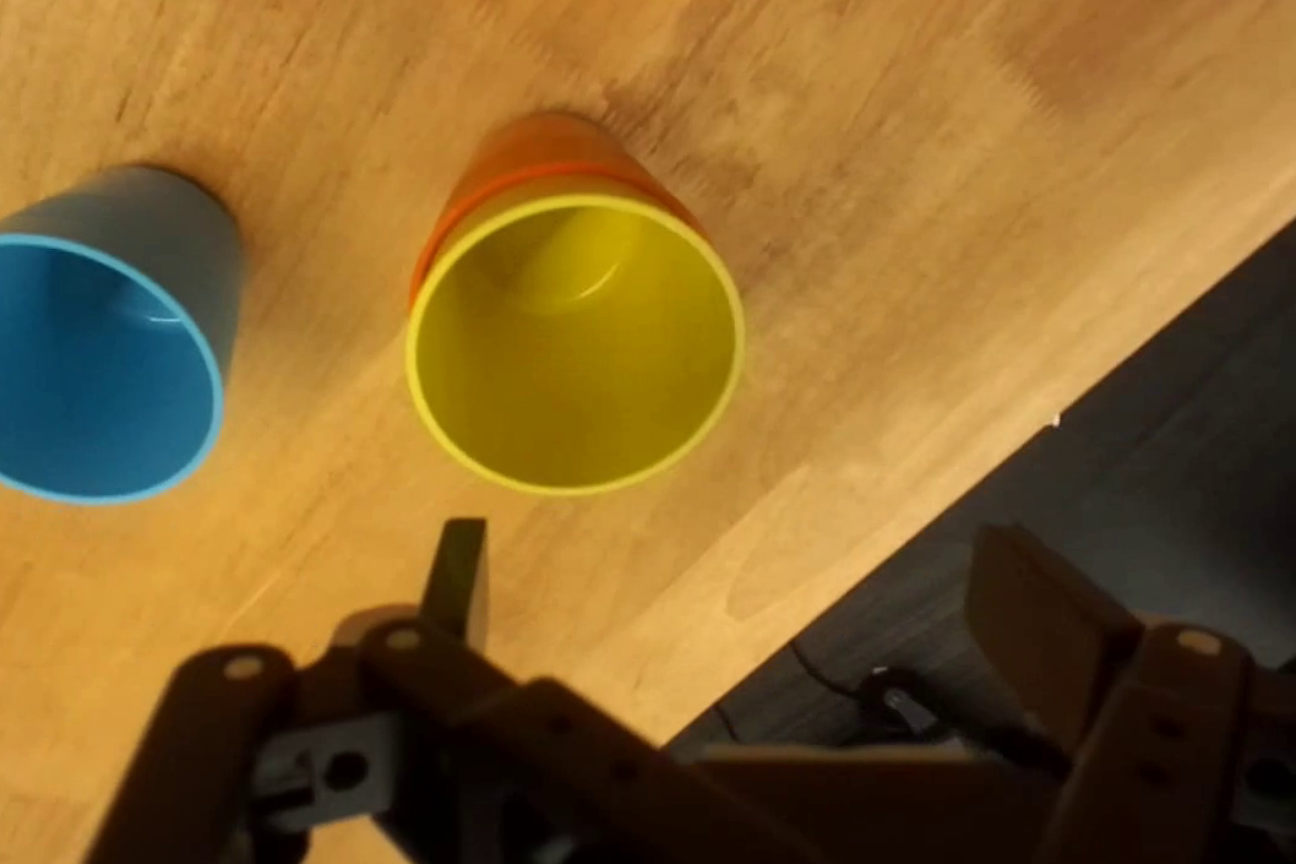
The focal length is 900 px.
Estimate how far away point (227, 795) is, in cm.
8.7
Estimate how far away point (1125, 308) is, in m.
0.327
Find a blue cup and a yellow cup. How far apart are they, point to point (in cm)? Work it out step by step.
Blue cup: at (65, 316), depth ≈ 28.1 cm
Yellow cup: at (577, 310), depth ≈ 28.6 cm
Difference in the image plane ≈ 16.0 cm
Depth difference = 28.6 − 28.1 = 0.5 cm
Total distance = √(difference in the image plane² + depth difference²) = √(16.0² + 0.5²) = 16.0 cm
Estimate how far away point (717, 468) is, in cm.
35.9
